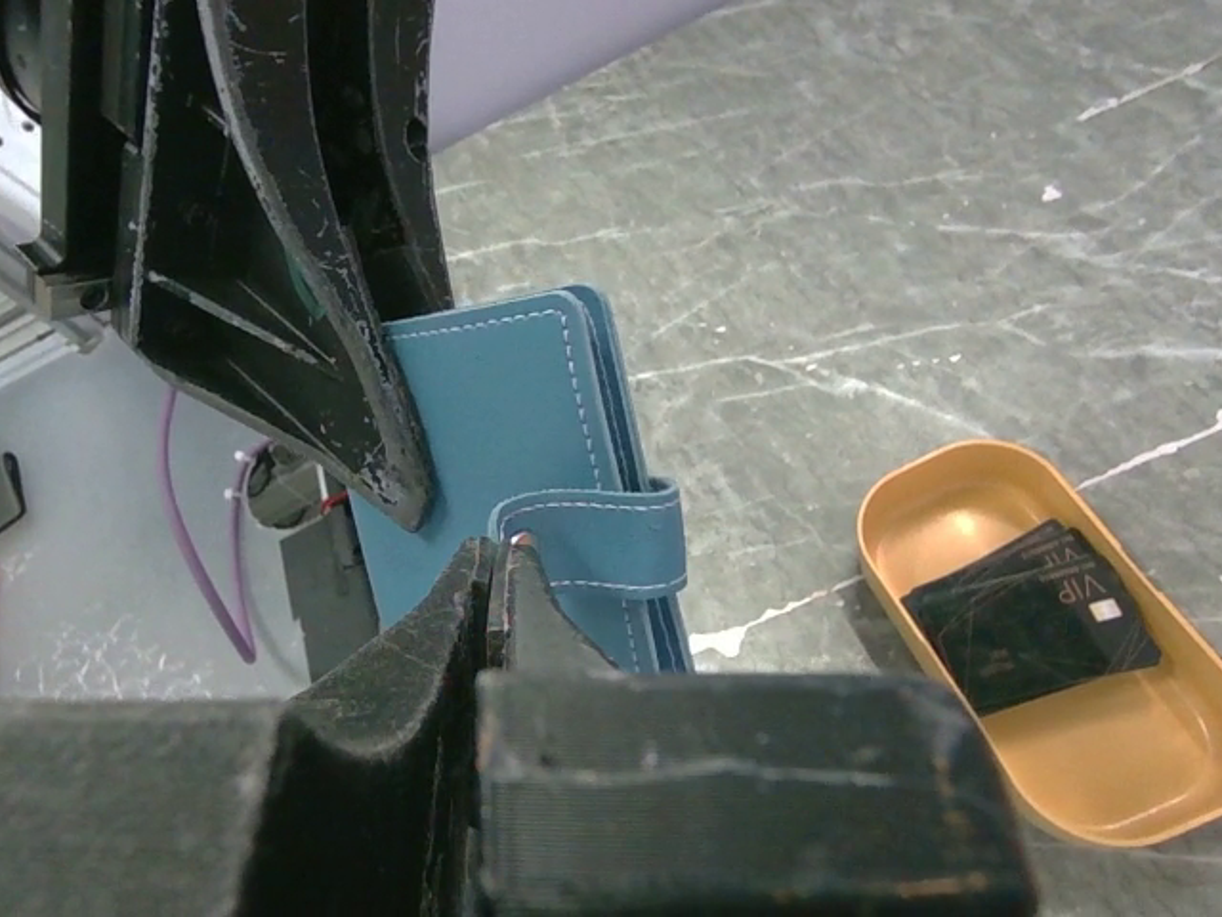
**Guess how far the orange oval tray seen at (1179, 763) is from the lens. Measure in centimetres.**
36.6cm.

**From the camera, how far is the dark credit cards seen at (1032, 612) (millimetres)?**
392mm.

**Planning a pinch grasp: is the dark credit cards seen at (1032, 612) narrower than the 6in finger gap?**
Yes.

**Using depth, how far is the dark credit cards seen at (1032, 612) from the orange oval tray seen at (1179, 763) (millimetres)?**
85mm.

